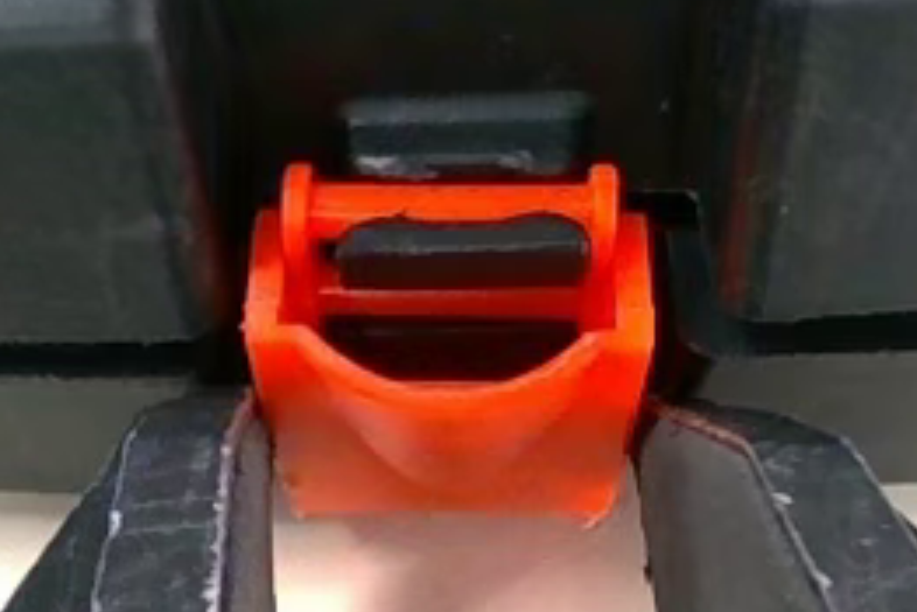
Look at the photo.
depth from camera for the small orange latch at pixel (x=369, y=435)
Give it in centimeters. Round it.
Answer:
10 centimeters
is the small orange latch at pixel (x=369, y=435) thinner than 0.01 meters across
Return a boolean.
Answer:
false
